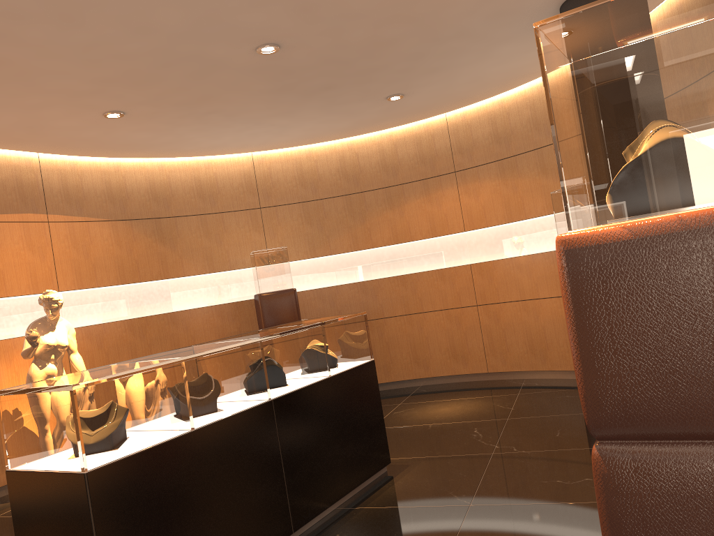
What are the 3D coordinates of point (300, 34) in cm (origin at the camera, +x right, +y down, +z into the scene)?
(-41, -171, 453)

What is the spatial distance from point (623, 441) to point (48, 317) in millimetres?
5494

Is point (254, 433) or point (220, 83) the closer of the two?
point (254, 433)

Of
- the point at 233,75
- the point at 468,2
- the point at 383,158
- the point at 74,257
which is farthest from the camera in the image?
the point at 383,158

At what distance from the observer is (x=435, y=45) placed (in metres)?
5.18

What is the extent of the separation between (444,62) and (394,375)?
404cm

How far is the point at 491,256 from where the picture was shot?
7.43m

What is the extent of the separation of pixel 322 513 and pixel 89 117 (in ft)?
13.2

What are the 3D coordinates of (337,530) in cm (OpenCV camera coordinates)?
(-12, 158, 374)

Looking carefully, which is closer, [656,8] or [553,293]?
[656,8]

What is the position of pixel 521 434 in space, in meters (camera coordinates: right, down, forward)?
(1.36, 1.37, 5.10)

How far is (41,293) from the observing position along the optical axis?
6.36 m

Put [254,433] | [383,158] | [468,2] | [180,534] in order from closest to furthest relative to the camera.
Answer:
[180,534]
[254,433]
[468,2]
[383,158]

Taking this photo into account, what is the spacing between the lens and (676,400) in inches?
52.0

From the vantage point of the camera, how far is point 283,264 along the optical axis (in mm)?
7242

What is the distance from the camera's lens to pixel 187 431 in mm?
3097

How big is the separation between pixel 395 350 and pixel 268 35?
4622mm

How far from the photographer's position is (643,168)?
4.47 ft

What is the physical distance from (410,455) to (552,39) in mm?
4124

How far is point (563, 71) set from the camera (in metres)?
1.43

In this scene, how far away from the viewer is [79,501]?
2622 millimetres

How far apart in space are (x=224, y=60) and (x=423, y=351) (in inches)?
178

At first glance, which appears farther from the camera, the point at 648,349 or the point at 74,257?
the point at 74,257
